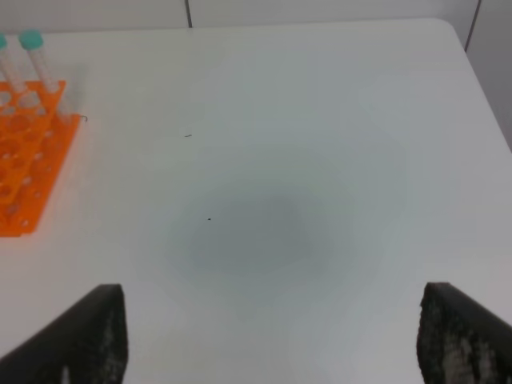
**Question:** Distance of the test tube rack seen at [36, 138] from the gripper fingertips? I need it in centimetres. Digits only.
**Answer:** 43.6

